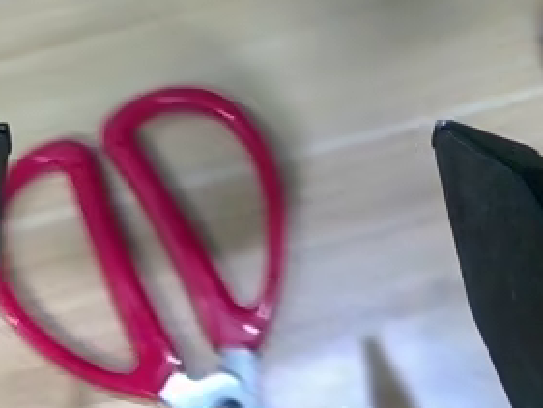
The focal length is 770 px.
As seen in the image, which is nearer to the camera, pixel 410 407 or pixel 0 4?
pixel 410 407

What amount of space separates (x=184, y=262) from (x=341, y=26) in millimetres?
94

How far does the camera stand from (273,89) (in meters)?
0.24

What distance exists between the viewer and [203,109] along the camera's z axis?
23.5 cm

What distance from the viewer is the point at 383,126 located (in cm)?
23.1

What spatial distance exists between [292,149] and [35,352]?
9.5cm

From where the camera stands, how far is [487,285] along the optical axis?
0.12 m

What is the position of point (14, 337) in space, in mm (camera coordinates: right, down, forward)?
(-74, 39, 218)

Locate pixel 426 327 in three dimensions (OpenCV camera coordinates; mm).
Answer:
(39, 32, 205)

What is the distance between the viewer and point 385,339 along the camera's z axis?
0.20 meters

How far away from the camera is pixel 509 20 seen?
240mm

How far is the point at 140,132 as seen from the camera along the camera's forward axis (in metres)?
0.24

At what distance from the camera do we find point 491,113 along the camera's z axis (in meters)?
0.23

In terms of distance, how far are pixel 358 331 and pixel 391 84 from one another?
0.08 meters

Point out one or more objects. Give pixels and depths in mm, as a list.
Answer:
- scissors [171, 240]: 217 mm

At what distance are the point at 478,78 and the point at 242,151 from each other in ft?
0.24
